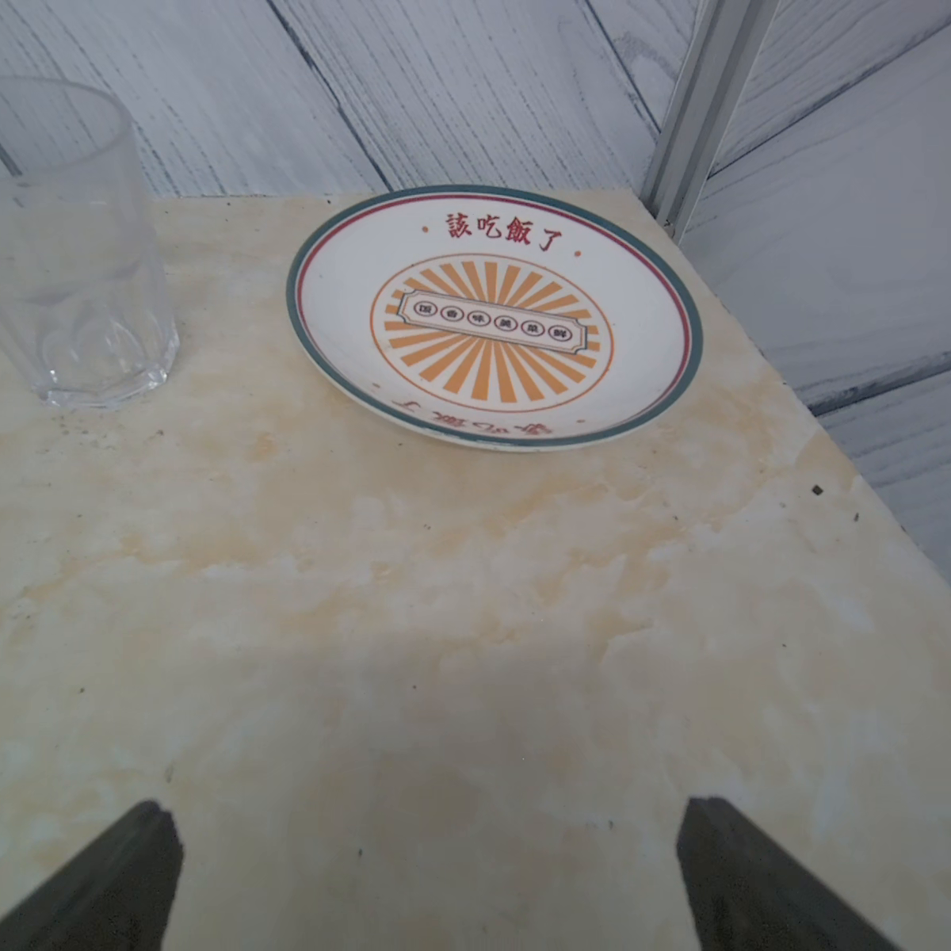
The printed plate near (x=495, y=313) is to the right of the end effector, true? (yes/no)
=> yes
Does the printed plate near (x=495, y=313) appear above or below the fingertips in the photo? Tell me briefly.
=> In the photo, the printed plate near (x=495, y=313) is above the fingertips.
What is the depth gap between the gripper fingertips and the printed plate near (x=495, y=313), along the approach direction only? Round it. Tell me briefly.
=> That'd be 8 in.
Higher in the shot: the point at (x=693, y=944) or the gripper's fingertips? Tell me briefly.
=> In the shot, the gripper's fingertips appear higher than the point at (x=693, y=944).
